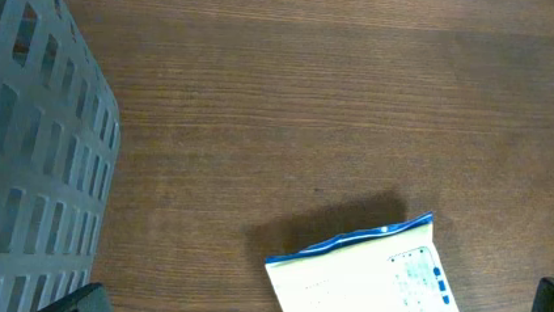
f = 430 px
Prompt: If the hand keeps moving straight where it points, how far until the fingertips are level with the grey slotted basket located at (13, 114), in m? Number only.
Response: 0.105

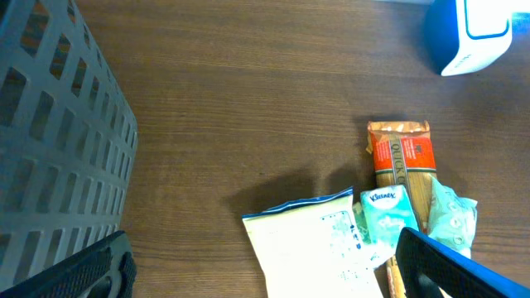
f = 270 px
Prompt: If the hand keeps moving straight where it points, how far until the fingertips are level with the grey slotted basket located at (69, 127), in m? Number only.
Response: 0.103

